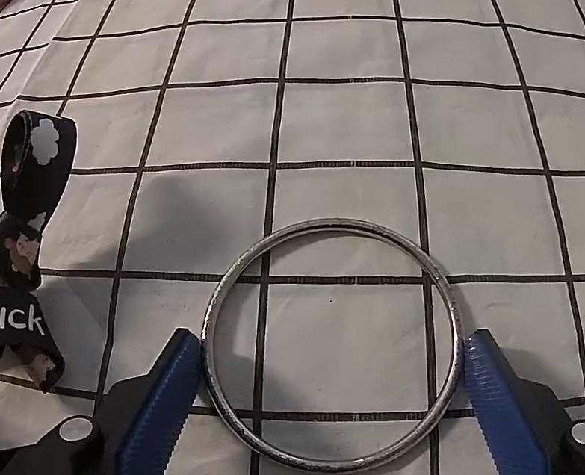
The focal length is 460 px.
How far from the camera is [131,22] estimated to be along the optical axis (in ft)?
0.634

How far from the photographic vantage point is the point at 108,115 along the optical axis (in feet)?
0.548

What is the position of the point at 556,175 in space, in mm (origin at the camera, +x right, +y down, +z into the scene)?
(90, -21, 138)

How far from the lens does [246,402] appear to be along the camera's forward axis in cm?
11.7

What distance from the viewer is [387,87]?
0.159m

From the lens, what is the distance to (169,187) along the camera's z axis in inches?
5.86

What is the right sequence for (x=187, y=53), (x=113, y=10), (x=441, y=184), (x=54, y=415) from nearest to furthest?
(x=54, y=415), (x=441, y=184), (x=187, y=53), (x=113, y=10)

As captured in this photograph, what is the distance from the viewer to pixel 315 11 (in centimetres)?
18.2

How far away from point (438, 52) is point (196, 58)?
0.322 feet

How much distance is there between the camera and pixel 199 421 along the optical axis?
0.114 m

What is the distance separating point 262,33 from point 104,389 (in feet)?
0.482

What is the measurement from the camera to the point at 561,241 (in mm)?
127

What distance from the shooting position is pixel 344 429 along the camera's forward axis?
0.365 feet

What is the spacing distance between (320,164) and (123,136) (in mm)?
75

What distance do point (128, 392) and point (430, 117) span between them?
12.8 centimetres

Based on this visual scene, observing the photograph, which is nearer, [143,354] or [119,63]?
[143,354]

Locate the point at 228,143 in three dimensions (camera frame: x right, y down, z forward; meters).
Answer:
(-0.022, -0.032, 0.154)

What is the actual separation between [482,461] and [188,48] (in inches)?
7.20

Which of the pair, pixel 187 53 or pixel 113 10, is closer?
pixel 187 53

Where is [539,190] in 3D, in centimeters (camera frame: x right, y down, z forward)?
(8.1, -1.5, 13.6)

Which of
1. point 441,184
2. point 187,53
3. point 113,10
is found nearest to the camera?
point 441,184

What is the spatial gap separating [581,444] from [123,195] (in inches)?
5.79

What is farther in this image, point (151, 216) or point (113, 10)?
point (113, 10)
